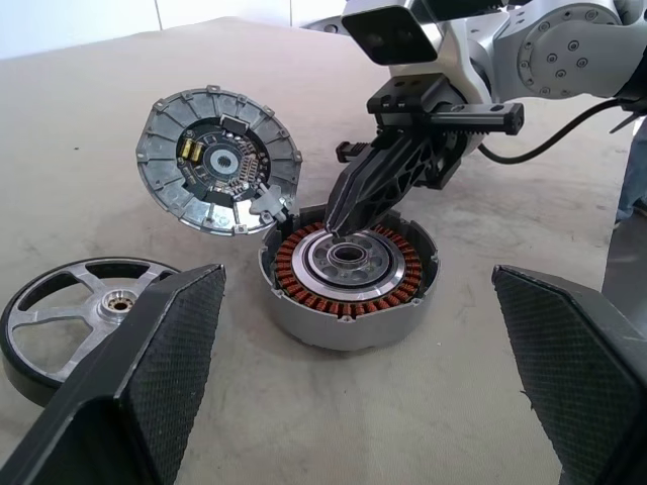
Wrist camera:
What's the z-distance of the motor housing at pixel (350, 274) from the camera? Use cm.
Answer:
The camera sees the motor housing at pixel (350, 274) at a depth of 19.5 cm.
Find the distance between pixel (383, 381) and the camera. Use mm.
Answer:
The depth of pixel (383, 381) is 177 mm.
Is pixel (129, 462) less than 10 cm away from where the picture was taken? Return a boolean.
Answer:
true
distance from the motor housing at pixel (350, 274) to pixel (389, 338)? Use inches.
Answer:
The estimated distance from pixel (389, 338) to the motor housing at pixel (350, 274) is 1.4 in.
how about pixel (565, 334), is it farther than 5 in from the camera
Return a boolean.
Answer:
false
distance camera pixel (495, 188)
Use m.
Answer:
Relative to the camera, pixel (495, 188) sits at a depth of 0.310 m.
